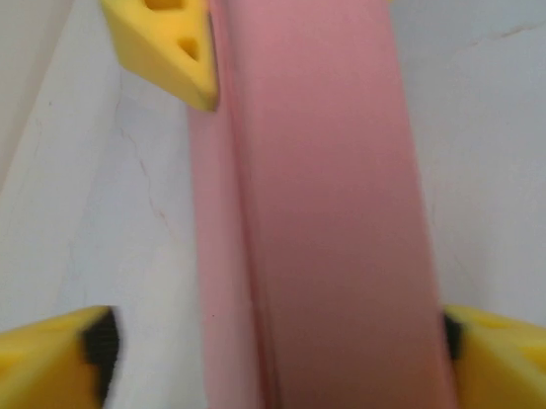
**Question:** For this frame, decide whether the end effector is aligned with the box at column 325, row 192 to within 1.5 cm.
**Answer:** nope

